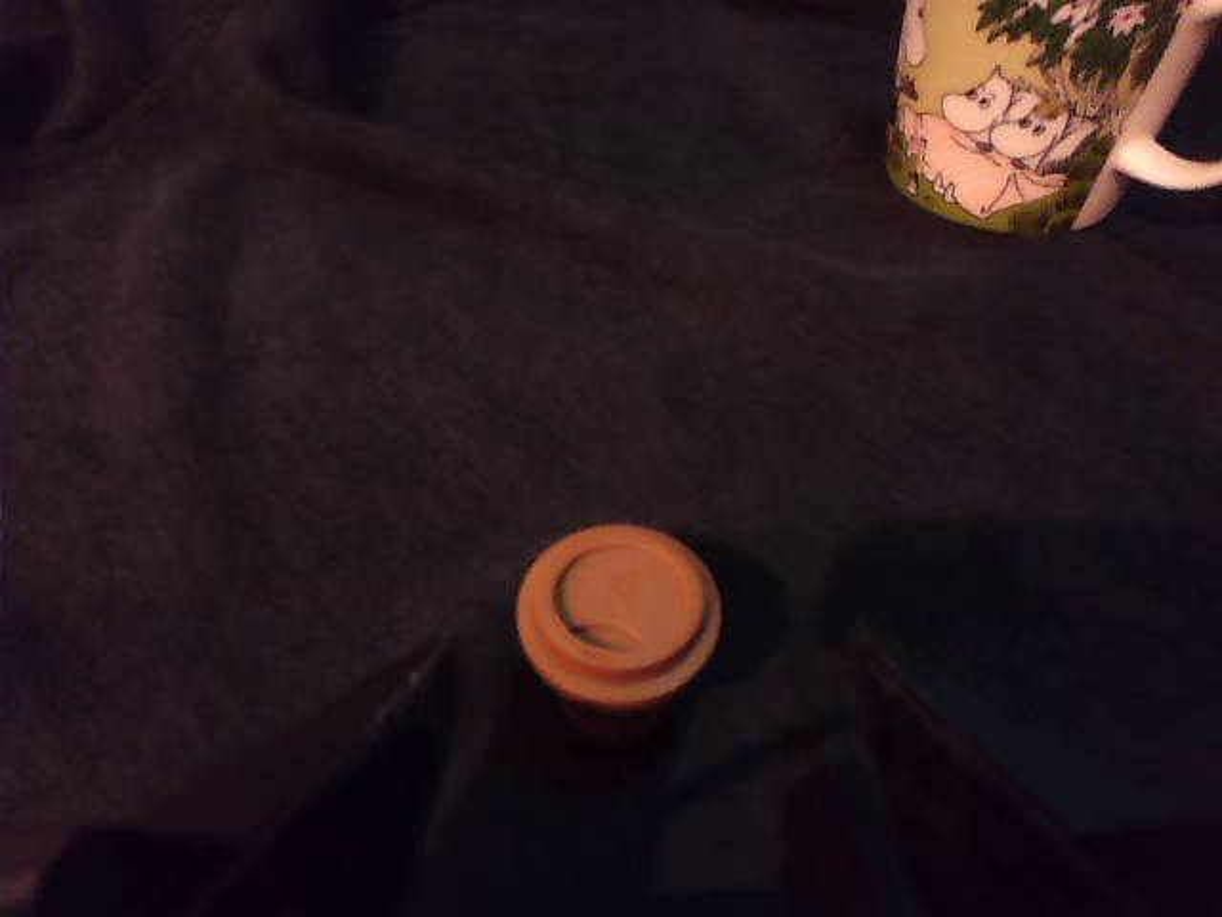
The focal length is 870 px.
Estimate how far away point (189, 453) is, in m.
0.195
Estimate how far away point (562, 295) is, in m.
0.233
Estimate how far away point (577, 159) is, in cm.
28.5
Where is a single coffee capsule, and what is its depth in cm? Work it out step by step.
Location: (615, 619)
Endpoints: (516, 618), (720, 618)
Size in the image = 720 - 516 = 204 px
Real size ≈ 2.9 cm
Distance = focal length × real size / size in the image = 870 × 2.9 / 204 = 12.4 cm
